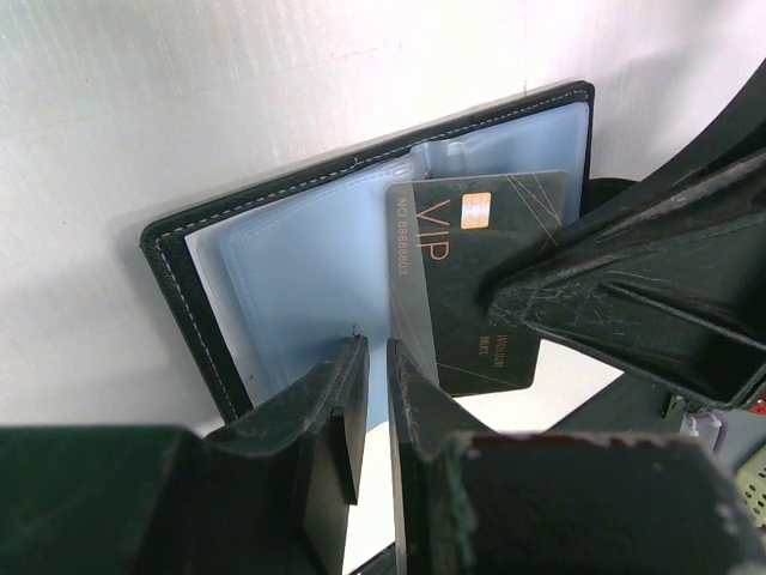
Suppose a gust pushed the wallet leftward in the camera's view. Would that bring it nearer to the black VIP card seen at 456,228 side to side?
no

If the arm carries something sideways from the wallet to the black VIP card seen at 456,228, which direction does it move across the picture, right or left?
right

